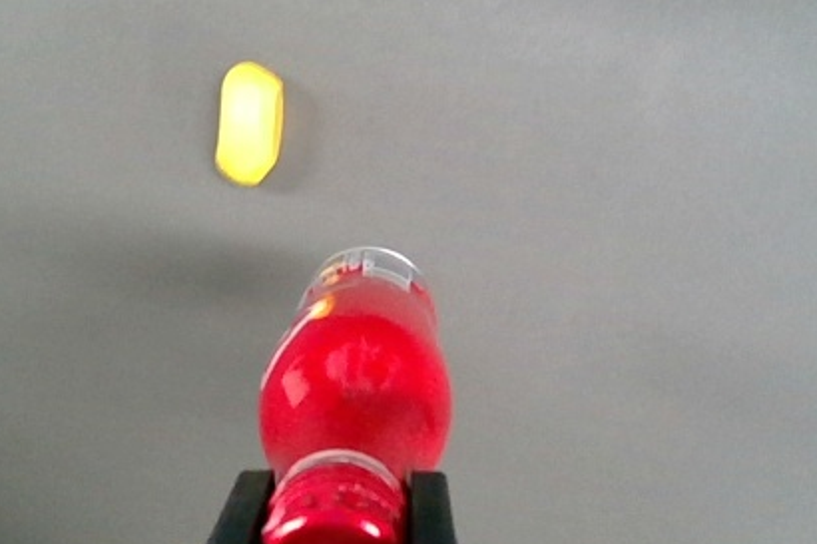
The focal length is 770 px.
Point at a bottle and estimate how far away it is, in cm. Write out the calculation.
Location: (355, 389)
Edges: (263, 445), (442, 447)
Apparent size = √((442 − 263)² + (447 − 445)²) = 179 px
Actual size ≈ 4.3 cm
Distance = focal length × actual size ÷ apparent size = 770 × 4.3 ÷ 179 = 18.5 cm
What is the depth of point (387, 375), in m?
0.18
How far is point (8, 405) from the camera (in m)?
0.61
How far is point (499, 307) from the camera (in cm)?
58.0
